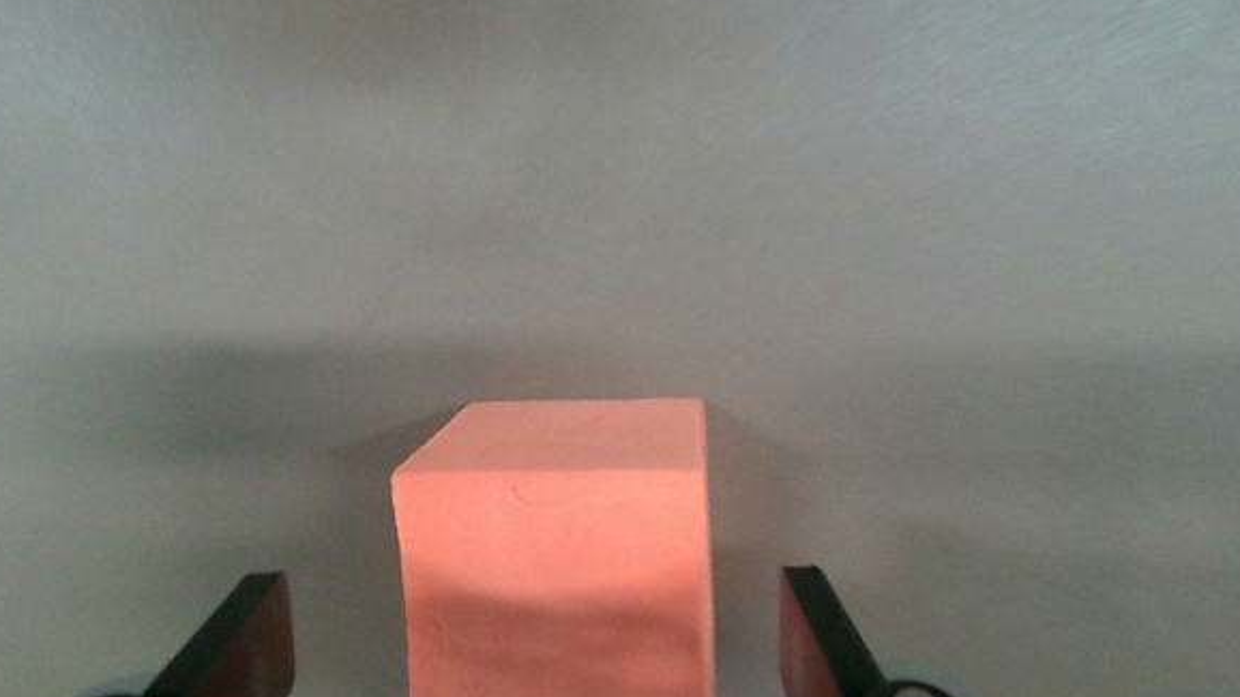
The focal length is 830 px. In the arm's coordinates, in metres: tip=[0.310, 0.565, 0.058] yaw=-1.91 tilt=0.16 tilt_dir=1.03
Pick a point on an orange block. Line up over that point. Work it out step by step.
Orange block: pixel (552, 520)
Going straight down, the gripper lands at: (538, 579)
Error right in the picture ≈ 0.004 m
Error up in the picture ≈ 0.013 m
Picture right, in the arm's axes = (cos(yaw), sin(yaw)) = (cos(-1.91), sin(-1.91)) = (-0.333, -0.943)
Picture up, in the arm's axes = (-sin(yaw), cos(yaw)) = (0.943, -0.333)
Move = error right × picture right + error up × picture up = 0.004 × (-0.333, -0.943) + 0.013 × (0.943, -0.333) = (0.011, -0.008) m
Target = tip + move = (0.310, 0.565) + (0.011, -0.008) = (0.321, 0.557) m
Distance to move = √(0.011² + (-0.008)²) = 0.014 m
Already lined up (within 0.02 m)? 0.014 < 0.02, so yes
